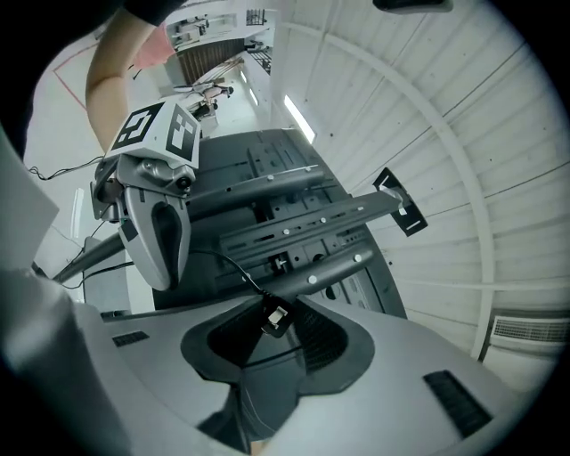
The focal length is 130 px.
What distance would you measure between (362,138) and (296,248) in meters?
2.03

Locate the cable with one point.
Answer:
(274, 318)

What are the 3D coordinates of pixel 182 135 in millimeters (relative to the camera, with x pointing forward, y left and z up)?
(115, 113, 104)

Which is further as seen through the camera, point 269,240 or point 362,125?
point 362,125

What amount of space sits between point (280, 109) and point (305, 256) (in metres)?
4.23

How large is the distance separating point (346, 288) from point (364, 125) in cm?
204.3

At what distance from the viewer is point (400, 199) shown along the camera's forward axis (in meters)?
0.35

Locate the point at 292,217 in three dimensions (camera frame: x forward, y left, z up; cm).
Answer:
(30.7, -2.3, 2.3)

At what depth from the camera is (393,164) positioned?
4.079ft

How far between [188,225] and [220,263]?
16.4 centimetres

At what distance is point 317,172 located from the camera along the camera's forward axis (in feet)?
1.02

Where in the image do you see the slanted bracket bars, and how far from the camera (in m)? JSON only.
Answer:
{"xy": [331, 264], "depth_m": 0.223}

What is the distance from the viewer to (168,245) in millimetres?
128

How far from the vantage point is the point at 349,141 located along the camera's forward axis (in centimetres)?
170.5

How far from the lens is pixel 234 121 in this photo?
4255 millimetres

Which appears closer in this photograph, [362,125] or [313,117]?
[362,125]

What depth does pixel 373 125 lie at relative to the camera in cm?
123.5

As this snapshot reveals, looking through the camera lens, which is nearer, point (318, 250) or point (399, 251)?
point (318, 250)

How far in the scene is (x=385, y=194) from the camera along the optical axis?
0.36 m
